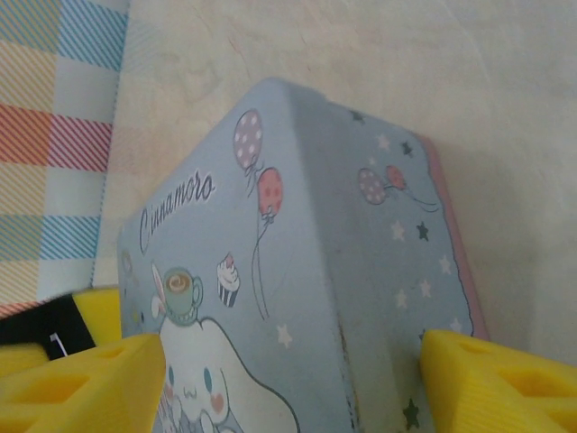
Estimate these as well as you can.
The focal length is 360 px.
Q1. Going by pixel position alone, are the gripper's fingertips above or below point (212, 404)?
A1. above

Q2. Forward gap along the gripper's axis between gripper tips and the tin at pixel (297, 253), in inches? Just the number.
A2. 0.2

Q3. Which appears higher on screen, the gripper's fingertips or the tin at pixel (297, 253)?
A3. the tin at pixel (297, 253)

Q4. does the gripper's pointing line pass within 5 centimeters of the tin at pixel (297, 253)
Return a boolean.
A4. true

